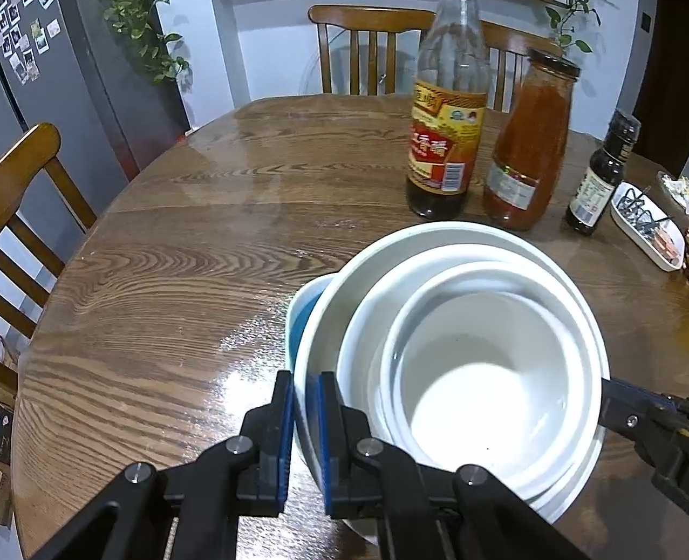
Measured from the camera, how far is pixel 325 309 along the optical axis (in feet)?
0.408

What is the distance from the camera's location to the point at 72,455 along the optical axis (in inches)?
6.63

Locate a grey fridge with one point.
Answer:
[16, 53]

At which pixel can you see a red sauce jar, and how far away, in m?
(526, 160), 0.252 m

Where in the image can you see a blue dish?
[303,312]

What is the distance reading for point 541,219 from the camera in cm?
33.3

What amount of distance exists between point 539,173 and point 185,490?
0.326 metres

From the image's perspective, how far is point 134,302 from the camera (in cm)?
26.3

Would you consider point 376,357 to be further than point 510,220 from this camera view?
No

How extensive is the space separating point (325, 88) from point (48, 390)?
1199 mm

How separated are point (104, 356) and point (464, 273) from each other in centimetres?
28.3

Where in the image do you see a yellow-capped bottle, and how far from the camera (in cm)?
(446,123), 23.6 cm

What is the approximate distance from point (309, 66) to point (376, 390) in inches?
55.40

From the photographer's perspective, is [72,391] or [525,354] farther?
[72,391]

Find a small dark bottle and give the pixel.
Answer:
(599,182)

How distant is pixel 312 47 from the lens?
3.578 feet

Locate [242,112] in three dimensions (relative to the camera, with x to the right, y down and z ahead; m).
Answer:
(-0.174, -0.301, 0.515)

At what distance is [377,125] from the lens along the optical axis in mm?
459

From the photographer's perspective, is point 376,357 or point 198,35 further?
point 198,35

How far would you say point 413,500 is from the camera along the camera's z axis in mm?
57

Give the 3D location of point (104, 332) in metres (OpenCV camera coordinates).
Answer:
(-0.218, 0.045, 0.243)

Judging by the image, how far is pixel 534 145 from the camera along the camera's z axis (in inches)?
9.48
